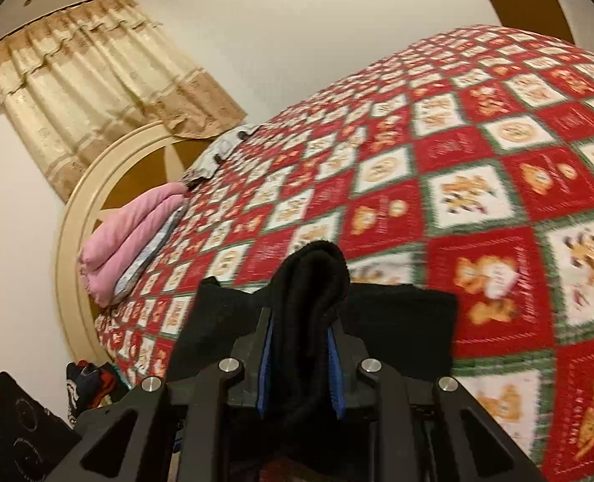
Query: Need the closer of point (422, 118) and point (157, 224) to the camera.
Result: Point (422, 118).
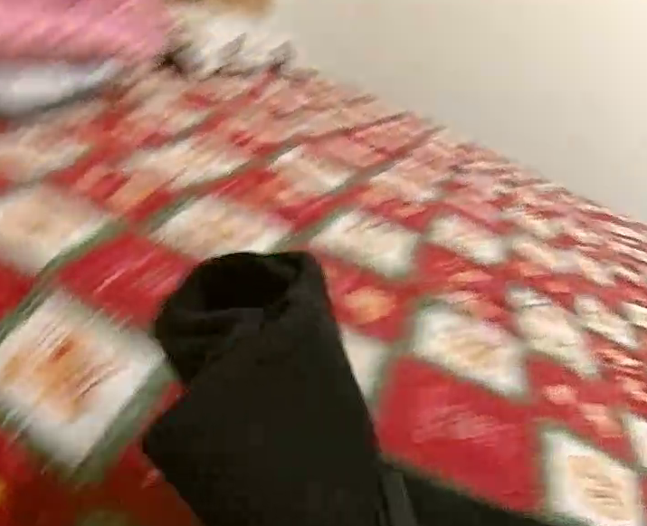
Query: Need the closer of point (503, 110) and point (383, 130) to the camera.
Result: Point (383, 130).
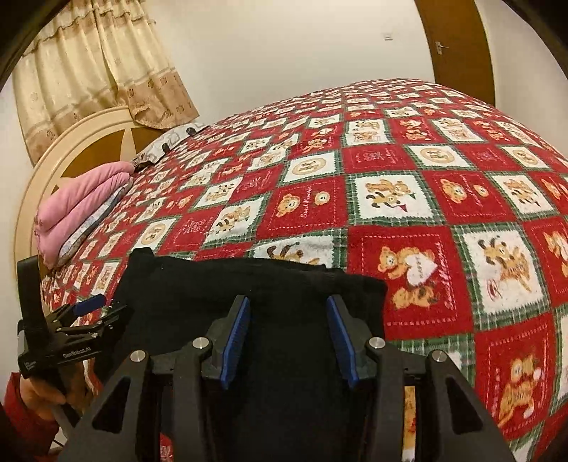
Query: Need the closer of point (347, 121) and point (301, 66) to the camera.
Result: Point (347, 121).
